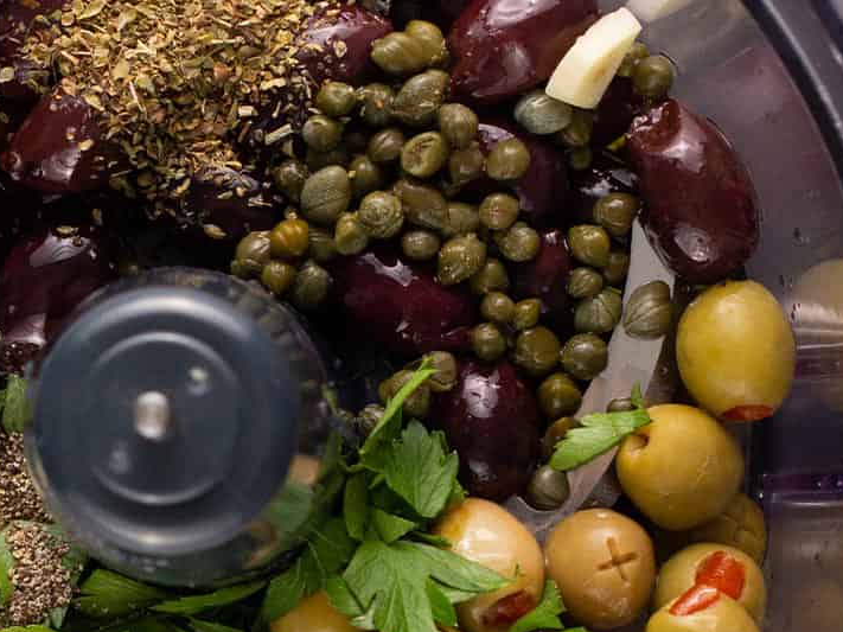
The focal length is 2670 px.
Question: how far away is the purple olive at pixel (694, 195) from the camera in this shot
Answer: 37.2 cm

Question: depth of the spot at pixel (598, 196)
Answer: 38.4 cm

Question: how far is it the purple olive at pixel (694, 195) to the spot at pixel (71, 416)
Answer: 9.4 cm

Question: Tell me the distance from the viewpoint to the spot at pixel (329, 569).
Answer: 37.1 cm

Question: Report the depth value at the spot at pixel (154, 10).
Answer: 37.2 cm

